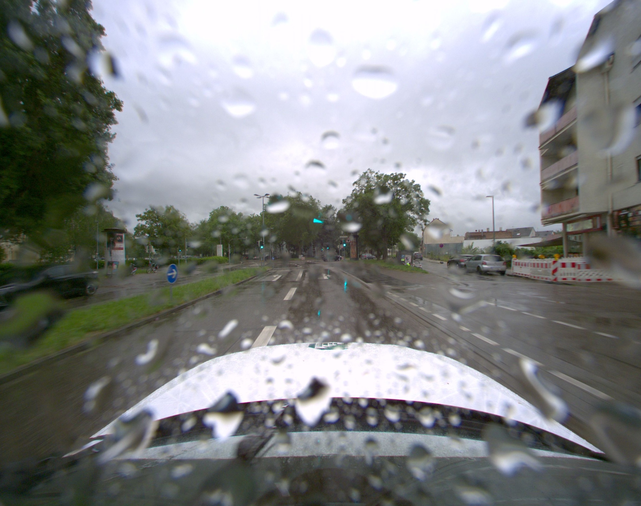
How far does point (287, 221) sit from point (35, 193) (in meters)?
53.0

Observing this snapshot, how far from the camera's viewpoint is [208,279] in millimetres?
13246

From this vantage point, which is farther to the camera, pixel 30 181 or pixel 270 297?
pixel 30 181

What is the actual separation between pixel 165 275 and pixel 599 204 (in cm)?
2209

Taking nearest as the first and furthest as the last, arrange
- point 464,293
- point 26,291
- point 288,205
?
point 464,293
point 26,291
point 288,205

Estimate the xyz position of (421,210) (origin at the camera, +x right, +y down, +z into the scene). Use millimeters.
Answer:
(10394, -4339, 25899)

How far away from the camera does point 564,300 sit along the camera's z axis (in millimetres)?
6871

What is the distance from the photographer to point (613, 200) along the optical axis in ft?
44.6

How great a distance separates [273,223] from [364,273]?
185 feet

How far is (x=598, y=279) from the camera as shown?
1141cm

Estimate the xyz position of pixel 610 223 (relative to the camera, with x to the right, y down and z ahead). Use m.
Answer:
(16.49, -1.59, 13.86)

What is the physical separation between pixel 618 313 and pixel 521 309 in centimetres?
181

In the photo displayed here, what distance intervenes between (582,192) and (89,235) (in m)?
58.3

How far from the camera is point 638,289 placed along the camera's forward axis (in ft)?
31.0

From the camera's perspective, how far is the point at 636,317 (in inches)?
197

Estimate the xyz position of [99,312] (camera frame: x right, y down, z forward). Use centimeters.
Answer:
(-549, 147, 582)

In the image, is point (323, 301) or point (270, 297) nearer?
point (323, 301)

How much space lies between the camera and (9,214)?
12581mm

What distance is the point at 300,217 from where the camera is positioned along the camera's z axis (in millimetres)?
67028

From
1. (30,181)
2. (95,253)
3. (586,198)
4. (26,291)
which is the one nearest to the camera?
(26,291)

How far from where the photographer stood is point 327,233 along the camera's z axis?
70.2 meters

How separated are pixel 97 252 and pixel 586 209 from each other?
54363mm

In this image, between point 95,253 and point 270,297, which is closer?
point 270,297
